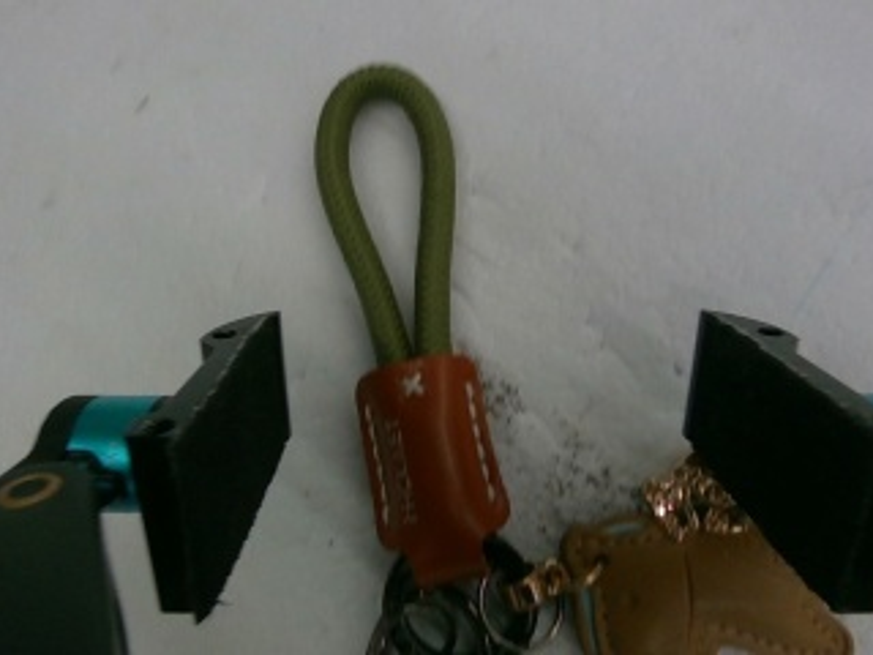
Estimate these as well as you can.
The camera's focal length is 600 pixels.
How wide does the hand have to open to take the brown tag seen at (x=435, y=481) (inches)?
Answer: The brown tag seen at (x=435, y=481) is approximately 0.9 inches in width.
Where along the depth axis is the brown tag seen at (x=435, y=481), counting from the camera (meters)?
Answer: In camera coordinates, the brown tag seen at (x=435, y=481) has a depth of 0.103 meters.
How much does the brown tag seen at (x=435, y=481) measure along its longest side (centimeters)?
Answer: In the real world, the longest dimension of the brown tag seen at (x=435, y=481) is about 3.9 centimeters.
